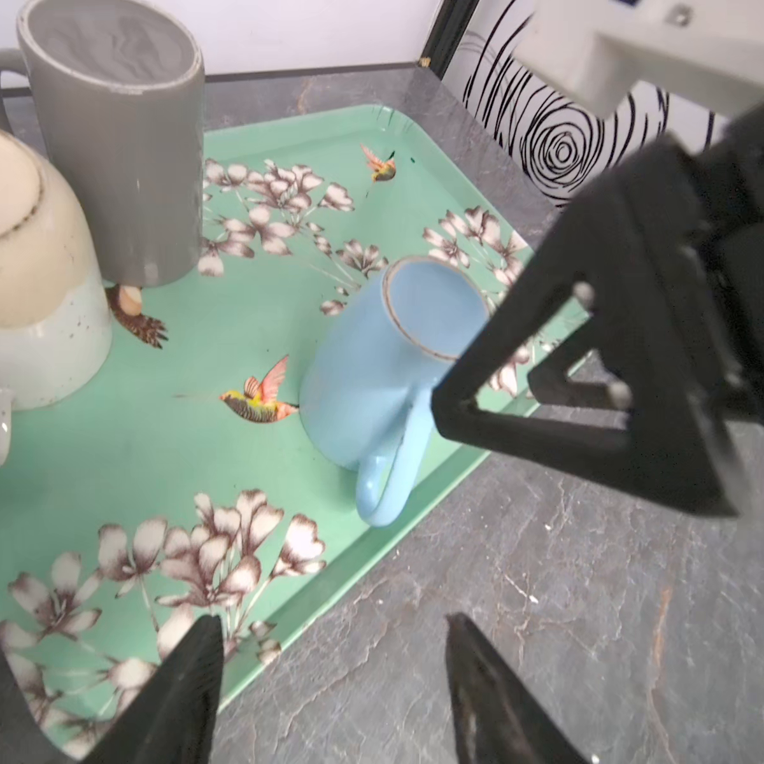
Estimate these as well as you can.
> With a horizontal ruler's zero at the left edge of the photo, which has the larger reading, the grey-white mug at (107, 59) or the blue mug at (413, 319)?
the blue mug
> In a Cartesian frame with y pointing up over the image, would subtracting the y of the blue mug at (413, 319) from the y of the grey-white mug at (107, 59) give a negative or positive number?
positive
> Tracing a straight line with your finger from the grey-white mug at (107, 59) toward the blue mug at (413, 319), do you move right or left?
right
